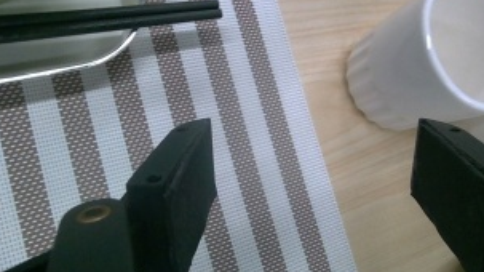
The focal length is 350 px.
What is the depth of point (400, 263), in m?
0.196
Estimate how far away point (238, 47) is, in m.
0.184
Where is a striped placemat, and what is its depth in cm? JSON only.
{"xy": [50, 138], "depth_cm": 14.8}
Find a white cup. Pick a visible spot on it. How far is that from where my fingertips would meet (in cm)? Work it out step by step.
Where the fingertips would meet: at (309, 144), depth ≈ 11.4 cm
White cup: at (427, 77), depth ≈ 14.3 cm
Forward = object depth - fingertip depth = 14.3 - 11.4 = 2.9 cm
Right of the fingertips ≈ 5.1 cm
Down from the fingertips ≈ -2.6 cm
Straight-line distance = √(forward² + right² + down²) = √(2.9² + 5.1² + (-2.6)²) = 6.4 cm
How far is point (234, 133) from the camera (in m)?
0.175
